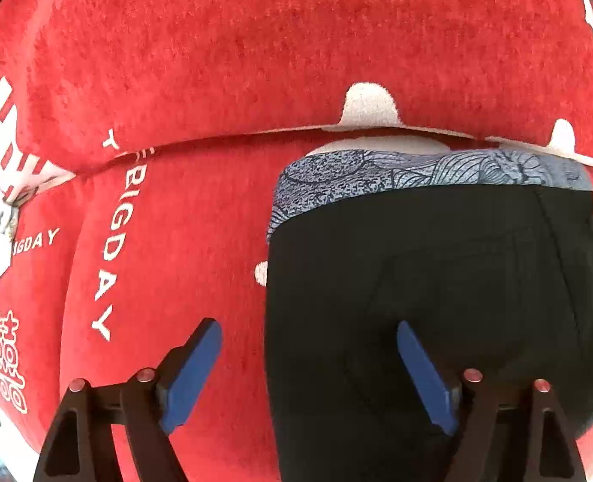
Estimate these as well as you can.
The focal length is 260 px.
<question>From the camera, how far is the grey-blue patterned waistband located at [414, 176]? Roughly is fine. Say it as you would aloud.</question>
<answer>Five inches.</answer>
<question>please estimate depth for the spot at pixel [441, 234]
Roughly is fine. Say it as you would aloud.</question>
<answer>Five inches.</answer>
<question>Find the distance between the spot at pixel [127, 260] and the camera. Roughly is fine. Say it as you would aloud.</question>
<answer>Nine inches.</answer>
